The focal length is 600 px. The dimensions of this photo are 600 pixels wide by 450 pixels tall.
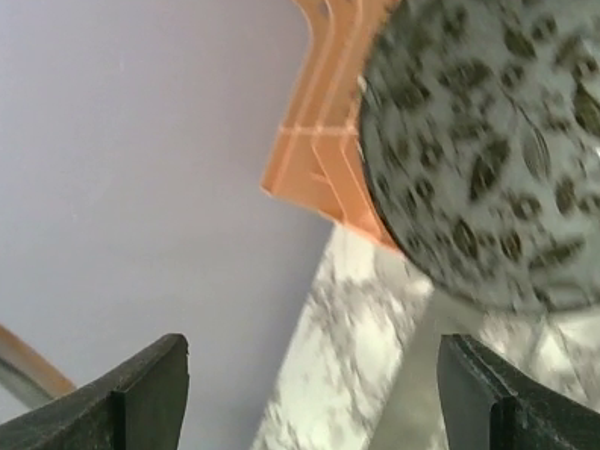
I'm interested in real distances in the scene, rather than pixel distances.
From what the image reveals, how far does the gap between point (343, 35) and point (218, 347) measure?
360 millimetres

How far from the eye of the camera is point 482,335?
1.069 feet

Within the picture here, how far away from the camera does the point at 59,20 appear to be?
23.47 inches

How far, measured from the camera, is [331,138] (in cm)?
44.9

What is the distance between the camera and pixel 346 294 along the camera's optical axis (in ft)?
1.780

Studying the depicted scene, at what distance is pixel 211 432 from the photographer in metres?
0.690

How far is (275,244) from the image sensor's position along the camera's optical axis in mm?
672

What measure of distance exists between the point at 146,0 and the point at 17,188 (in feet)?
0.734

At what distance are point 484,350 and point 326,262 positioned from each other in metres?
0.509

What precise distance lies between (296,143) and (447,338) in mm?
418

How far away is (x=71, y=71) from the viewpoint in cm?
60.5

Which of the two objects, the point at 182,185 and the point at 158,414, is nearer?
the point at 158,414

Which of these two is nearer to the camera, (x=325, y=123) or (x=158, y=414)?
(x=158, y=414)

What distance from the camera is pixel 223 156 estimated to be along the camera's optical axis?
646 millimetres

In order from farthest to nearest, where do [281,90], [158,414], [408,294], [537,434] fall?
1. [281,90]
2. [408,294]
3. [158,414]
4. [537,434]

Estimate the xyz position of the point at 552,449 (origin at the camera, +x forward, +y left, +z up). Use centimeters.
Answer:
(7.3, -3.3, -2.9)

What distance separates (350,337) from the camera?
1.646 feet

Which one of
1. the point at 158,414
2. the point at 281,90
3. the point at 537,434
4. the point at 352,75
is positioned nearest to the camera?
the point at 537,434

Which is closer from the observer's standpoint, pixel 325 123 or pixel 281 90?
pixel 325 123

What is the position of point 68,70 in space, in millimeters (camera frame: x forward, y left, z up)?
(604, 223, 149)

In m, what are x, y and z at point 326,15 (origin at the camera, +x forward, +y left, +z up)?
(0.598, -0.027, 0.203)

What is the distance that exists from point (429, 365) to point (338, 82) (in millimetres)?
285

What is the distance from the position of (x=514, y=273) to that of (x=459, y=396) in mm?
73
